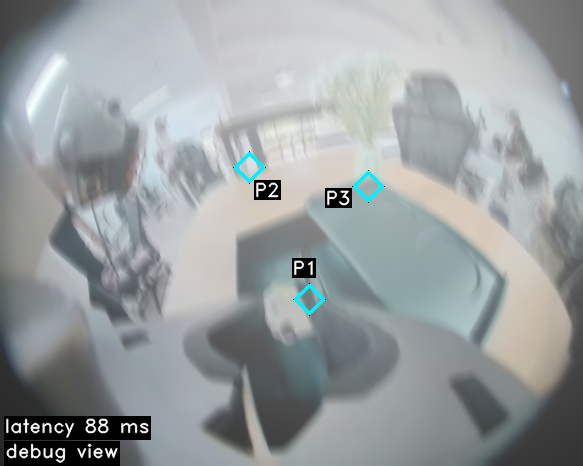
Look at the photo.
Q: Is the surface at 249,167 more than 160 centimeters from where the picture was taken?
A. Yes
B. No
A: B.
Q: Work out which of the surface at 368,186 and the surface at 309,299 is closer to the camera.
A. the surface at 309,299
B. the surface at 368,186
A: A.
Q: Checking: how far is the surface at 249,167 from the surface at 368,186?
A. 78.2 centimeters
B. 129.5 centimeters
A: A.
